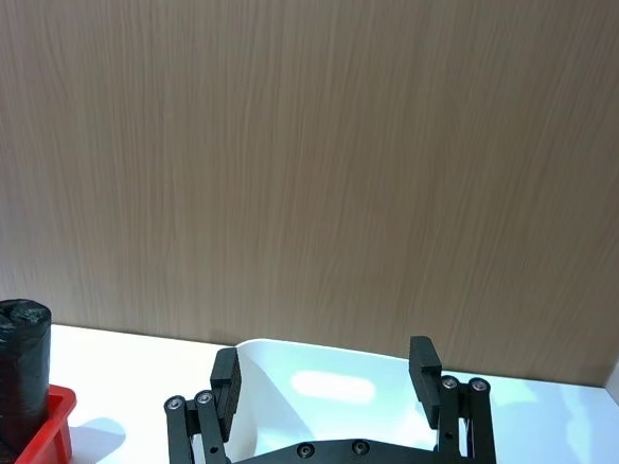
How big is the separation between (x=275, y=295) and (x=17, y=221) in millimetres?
313

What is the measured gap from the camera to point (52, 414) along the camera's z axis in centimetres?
34.9

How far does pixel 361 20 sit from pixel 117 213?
333 mm

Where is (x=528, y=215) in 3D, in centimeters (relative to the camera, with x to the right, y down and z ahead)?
(23.6, -1.8, 44.4)

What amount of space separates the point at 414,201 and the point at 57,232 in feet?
1.353

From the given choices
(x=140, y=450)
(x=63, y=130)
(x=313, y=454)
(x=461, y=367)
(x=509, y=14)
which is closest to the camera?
(x=313, y=454)

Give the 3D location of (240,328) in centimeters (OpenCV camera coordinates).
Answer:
(-8.8, 12.4, 53.6)

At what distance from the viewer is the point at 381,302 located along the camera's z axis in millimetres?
505

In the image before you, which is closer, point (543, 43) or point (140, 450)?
point (543, 43)

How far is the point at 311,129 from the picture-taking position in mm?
421

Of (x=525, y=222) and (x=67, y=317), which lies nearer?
(x=525, y=222)

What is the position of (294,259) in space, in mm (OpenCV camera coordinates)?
(-18, 31, 487)

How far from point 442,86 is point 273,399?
343 mm

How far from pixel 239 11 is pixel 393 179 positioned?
0.725 feet

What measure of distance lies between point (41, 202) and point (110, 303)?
14.6 cm

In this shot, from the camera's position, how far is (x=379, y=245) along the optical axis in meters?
0.472

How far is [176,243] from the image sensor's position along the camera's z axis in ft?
1.600

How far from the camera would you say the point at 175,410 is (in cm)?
13.1

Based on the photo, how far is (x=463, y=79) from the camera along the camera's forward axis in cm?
39.0

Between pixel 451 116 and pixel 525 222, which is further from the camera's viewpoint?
pixel 525 222

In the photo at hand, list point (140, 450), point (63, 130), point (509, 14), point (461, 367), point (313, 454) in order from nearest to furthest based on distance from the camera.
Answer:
point (313, 454) < point (509, 14) < point (140, 450) < point (63, 130) < point (461, 367)

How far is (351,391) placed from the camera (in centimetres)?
39.5

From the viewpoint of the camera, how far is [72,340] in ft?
1.732
